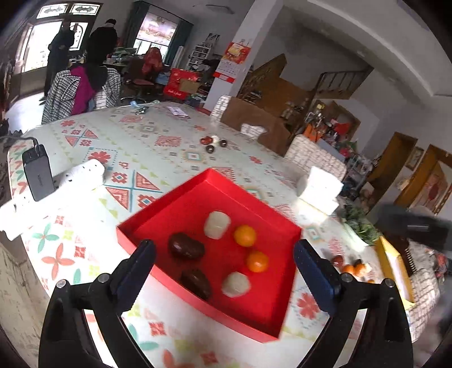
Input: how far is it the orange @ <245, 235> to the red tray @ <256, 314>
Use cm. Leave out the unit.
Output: 12.3
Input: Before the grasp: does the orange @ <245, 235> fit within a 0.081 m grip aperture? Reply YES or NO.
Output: YES
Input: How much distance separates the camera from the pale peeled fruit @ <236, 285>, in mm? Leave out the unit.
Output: 184
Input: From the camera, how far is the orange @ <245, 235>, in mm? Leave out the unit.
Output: 262
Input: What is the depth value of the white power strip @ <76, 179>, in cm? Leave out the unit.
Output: 19.9
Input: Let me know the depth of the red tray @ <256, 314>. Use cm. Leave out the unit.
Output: 18.8
